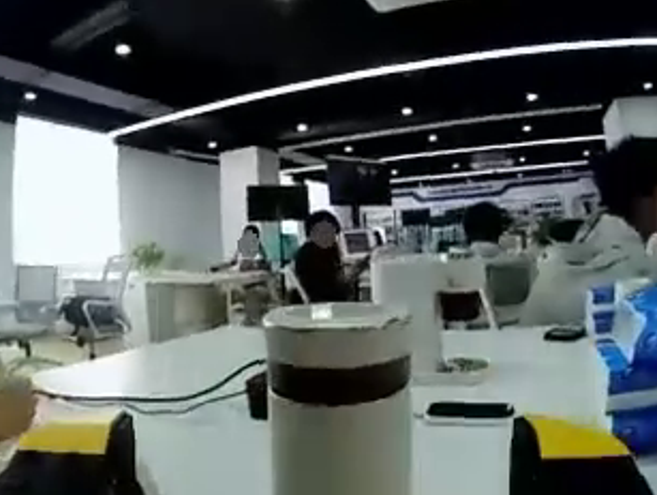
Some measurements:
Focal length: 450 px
**Question:** What's the distance from my viewpoint to the spot at [249, 258]?
Options: 4.58 metres | 2.29 metres
**Answer:** 4.58 metres

**Question:** What is the true 3D distance from the spot at [249, 258] to the spot at [135, 103]?
Options: 4.71 metres | 2.43 metres
**Answer:** 2.43 metres

**Question:** Now find how far the spot at [328, 457] is from the spot at [43, 326].
Options: 3.37 metres | 1.90 metres
**Answer:** 3.37 metres

